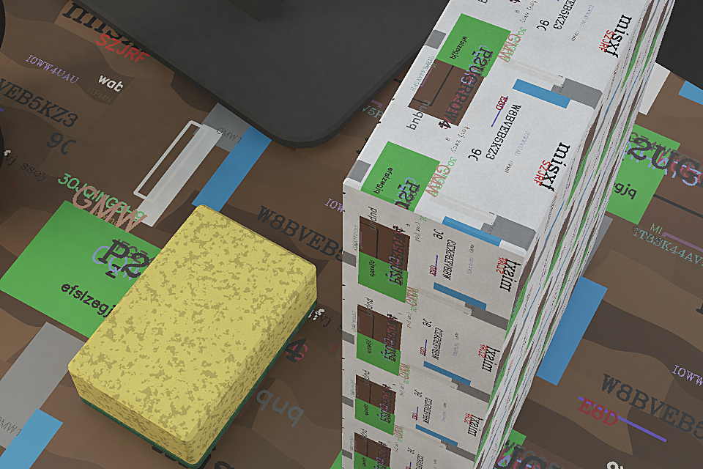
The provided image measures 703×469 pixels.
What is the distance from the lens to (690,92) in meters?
0.720

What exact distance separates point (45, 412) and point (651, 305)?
309 millimetres

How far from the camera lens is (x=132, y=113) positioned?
0.709 m

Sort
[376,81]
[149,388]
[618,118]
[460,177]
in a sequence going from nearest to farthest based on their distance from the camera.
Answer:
[460,177] → [618,118] → [149,388] → [376,81]

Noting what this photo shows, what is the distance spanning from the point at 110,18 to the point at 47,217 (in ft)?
0.437

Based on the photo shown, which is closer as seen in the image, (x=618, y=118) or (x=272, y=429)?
(x=618, y=118)

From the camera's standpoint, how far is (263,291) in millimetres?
607

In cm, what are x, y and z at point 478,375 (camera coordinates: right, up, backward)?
(4.0, -4.4, -39.6)

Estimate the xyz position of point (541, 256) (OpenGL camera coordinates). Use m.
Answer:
(0.057, -0.007, -0.379)

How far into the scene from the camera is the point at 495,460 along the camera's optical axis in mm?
581

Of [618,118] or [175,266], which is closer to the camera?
[618,118]

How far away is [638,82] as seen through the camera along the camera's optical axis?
491 mm

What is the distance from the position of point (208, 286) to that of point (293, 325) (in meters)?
0.048

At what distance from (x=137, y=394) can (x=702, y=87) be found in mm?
291

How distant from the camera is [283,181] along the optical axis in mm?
686

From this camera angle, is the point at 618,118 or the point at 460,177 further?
the point at 618,118

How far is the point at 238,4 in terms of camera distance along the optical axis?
734mm

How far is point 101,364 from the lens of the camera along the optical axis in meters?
0.586

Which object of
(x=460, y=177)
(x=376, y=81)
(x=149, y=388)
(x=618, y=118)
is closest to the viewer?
(x=460, y=177)

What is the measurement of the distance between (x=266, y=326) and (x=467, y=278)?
25.8 centimetres

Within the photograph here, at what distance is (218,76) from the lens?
0.711 meters

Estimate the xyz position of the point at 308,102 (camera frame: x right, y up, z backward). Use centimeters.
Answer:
(-2.4, 7.3, -70.1)

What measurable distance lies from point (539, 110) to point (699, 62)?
0.226 m
